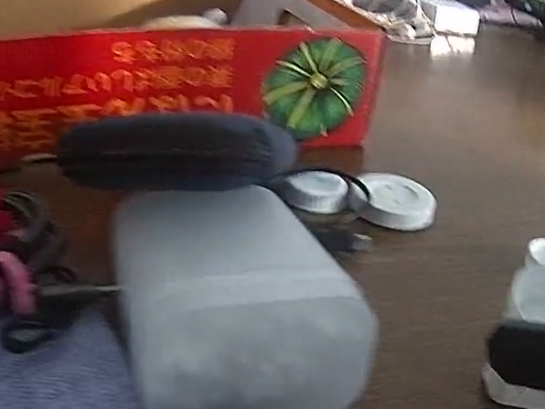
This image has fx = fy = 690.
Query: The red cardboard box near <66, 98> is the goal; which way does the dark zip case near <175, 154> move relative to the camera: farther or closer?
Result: farther
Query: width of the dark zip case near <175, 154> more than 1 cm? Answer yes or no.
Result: Yes
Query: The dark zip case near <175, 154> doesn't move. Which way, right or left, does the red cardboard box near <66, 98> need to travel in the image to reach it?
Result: right
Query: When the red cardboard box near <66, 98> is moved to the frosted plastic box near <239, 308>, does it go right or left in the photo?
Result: right
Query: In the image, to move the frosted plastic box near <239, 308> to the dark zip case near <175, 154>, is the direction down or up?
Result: up
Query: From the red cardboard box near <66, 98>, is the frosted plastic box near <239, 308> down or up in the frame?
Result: down
